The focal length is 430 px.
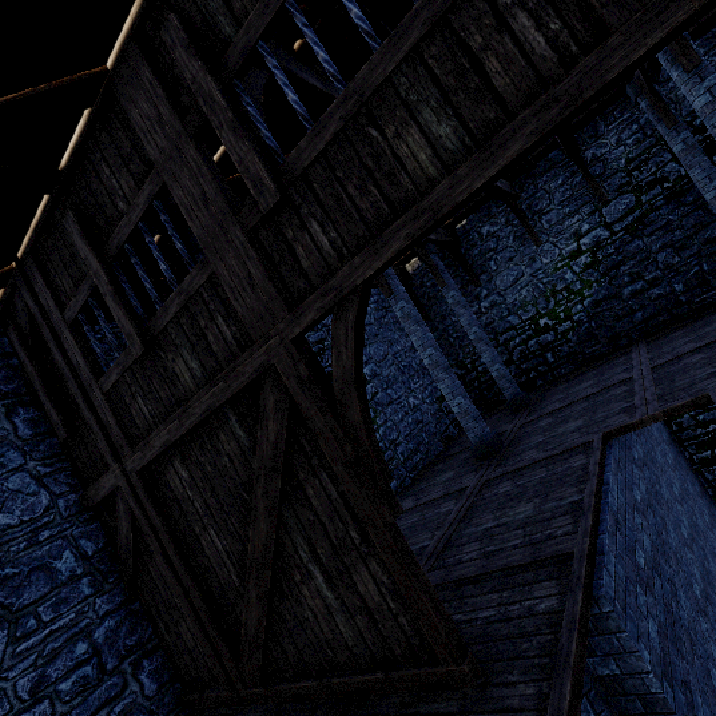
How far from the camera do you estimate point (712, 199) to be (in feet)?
28.5

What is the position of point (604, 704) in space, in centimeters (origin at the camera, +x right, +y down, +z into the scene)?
(207, 291, 349)

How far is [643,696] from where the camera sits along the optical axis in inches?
141

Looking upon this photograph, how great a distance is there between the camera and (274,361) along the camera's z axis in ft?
11.4

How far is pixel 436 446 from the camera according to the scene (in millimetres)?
12695

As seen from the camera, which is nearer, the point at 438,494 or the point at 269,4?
the point at 269,4

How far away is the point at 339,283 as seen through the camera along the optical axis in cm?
300

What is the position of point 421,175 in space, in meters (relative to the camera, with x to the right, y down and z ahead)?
(0.39, -1.10, 2.57)

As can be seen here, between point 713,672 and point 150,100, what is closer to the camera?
point 150,100

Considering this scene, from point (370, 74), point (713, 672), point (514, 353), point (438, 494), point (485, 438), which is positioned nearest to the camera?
point (370, 74)

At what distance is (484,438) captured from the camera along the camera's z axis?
356 inches

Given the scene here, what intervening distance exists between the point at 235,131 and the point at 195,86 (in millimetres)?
522

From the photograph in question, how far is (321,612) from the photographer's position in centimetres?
393

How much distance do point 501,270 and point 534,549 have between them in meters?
10.8

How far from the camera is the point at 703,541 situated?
7.80m

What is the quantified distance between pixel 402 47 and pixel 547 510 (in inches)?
202

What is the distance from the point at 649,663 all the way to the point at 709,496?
11.1m

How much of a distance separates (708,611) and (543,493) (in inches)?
111

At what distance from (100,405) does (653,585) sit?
21.6ft

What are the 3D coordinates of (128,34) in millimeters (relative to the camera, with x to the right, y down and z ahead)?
(-1873, -2664, 3608)

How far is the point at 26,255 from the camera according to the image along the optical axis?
17.4 ft

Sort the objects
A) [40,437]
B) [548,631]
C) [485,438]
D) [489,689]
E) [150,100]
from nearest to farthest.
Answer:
[489,689] < [548,631] < [150,100] < [40,437] < [485,438]

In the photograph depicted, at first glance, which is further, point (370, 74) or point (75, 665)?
point (75, 665)
